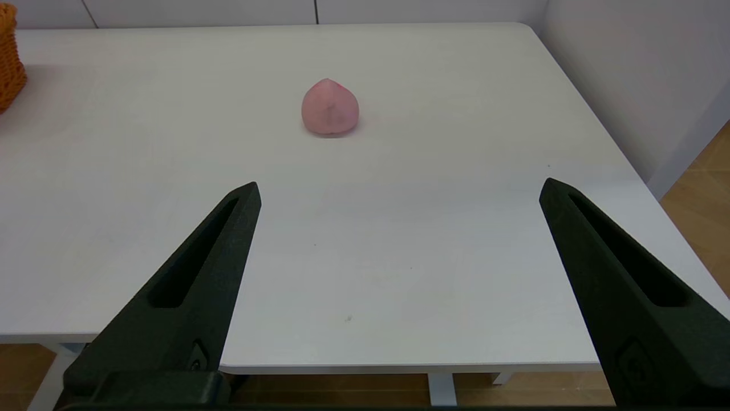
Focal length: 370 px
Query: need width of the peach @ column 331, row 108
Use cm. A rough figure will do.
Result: 6
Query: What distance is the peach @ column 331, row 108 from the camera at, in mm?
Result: 395
